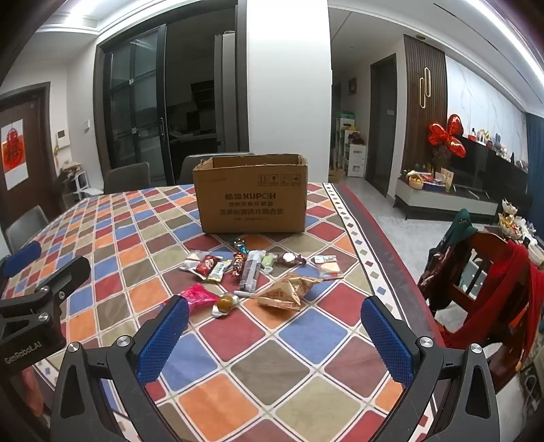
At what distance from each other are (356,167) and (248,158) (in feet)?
11.068

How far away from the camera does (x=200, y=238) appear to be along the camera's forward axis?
1.469ft

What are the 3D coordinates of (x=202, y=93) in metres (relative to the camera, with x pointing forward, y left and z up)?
(2.884, 1.264, 2.444)

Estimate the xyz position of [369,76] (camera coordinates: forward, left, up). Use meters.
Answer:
(2.472, -1.551, 2.612)

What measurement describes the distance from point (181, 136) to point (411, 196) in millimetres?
3565

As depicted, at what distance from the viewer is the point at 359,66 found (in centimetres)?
270.0

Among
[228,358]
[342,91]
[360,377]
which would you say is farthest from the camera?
[342,91]

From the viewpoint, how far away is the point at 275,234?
456 millimetres

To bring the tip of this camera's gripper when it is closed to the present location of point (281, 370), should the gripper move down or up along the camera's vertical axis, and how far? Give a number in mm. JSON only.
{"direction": "down", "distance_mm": 119}

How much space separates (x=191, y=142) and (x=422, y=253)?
3.651 metres

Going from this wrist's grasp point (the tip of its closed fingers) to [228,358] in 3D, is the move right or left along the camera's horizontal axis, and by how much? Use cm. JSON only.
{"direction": "left", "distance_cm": 5.7}

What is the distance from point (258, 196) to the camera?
0.409 m

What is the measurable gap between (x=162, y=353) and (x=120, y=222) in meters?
0.655

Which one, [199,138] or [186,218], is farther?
[199,138]

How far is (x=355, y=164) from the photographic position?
3345mm

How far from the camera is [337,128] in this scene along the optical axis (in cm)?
366.6

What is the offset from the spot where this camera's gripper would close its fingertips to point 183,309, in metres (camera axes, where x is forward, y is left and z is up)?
(-0.031, 0.050, -0.003)

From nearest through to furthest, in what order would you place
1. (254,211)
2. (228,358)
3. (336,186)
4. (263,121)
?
1. (228,358)
2. (254,211)
3. (336,186)
4. (263,121)

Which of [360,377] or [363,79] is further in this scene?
[363,79]

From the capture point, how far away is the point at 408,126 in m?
1.831

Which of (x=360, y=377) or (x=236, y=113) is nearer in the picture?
(x=360, y=377)

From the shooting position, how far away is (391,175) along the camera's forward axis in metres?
2.387

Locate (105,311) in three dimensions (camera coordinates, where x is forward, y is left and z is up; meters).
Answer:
(0.253, 0.290, -0.132)

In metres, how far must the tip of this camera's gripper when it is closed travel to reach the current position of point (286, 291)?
0.145

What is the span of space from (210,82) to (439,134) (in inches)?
138.61

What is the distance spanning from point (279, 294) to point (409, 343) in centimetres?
22.2

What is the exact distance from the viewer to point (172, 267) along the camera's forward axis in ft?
1.191
